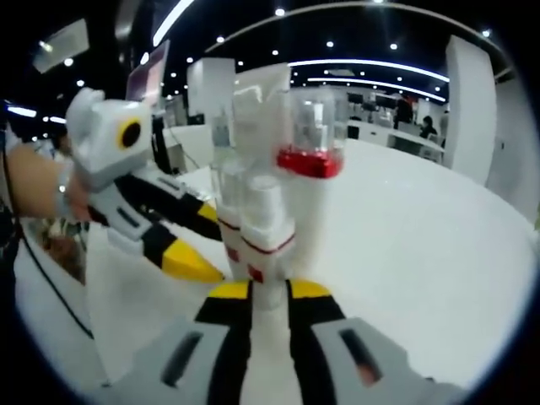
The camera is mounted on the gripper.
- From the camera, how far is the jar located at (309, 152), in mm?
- approx. 94 mm
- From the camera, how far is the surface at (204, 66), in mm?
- approx. 3006 mm
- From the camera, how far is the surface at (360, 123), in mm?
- approx. 2060 mm
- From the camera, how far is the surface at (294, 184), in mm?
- approx. 100 mm
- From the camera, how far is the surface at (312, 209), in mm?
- approx. 103 mm
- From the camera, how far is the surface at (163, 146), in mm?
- approx. 589 mm
